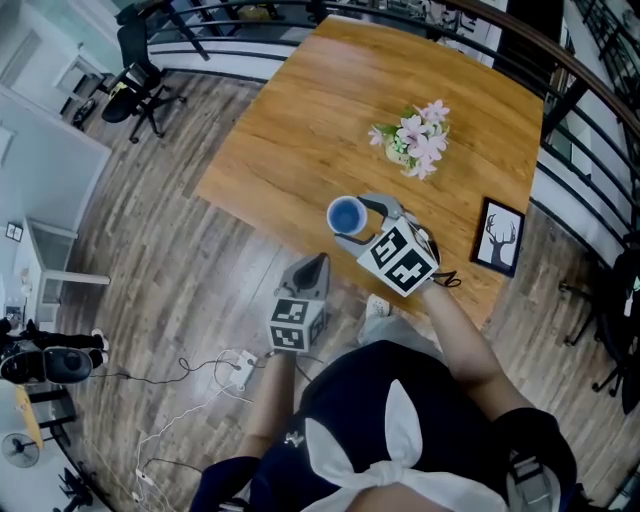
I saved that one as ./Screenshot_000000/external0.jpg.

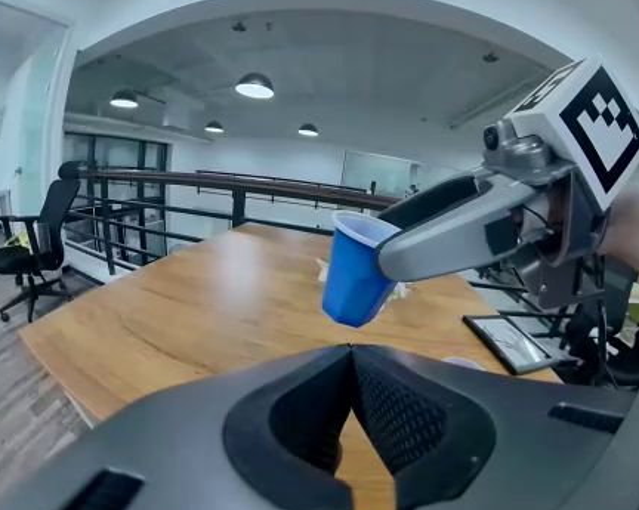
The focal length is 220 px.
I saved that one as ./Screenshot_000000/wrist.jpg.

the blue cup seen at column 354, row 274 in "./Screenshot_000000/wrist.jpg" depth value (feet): 0.4
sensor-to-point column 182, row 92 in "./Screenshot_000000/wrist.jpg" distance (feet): 12.9
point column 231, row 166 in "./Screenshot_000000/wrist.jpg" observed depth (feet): 20.2
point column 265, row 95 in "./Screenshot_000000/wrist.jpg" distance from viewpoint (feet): 8.7
